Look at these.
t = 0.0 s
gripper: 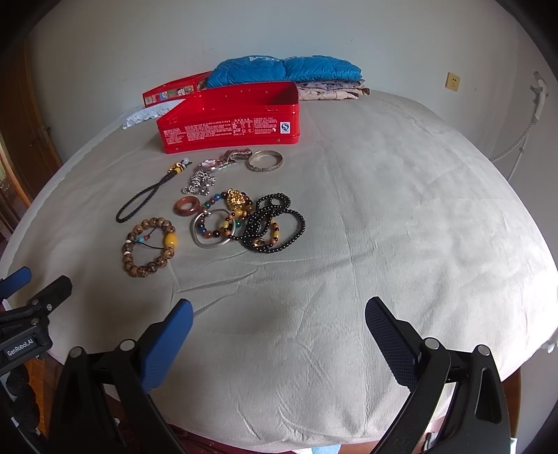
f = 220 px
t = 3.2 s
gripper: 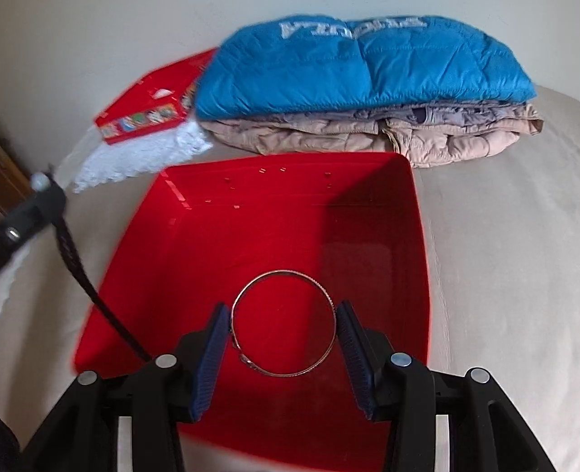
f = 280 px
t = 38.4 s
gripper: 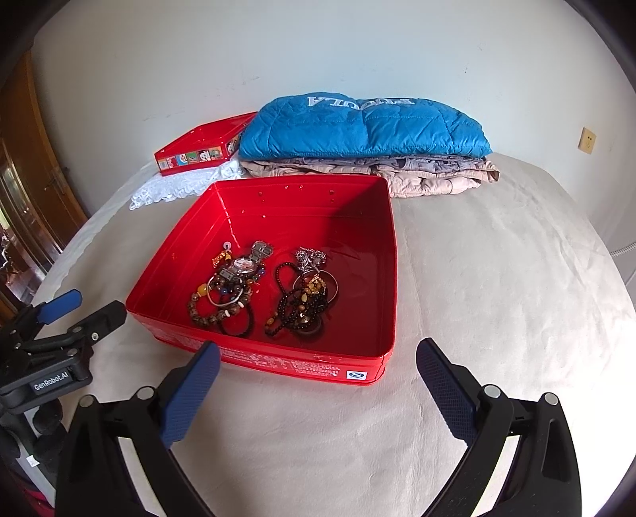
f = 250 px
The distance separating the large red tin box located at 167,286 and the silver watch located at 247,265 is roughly 10.3 cm.
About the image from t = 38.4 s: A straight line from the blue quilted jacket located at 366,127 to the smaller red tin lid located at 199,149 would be 36.6 cm long.
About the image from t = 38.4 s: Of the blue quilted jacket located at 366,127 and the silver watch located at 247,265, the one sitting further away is the blue quilted jacket.
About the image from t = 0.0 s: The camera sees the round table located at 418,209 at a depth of 22.5 cm.
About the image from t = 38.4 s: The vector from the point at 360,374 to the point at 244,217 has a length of 29.4 cm.
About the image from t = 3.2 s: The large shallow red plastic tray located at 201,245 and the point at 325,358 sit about 17.5 cm from each other.
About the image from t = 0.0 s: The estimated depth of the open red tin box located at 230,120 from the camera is 29.3 cm.
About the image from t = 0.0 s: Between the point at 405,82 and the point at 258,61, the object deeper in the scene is the point at 405,82.
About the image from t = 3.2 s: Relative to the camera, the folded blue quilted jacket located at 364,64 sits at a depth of 27.8 cm.
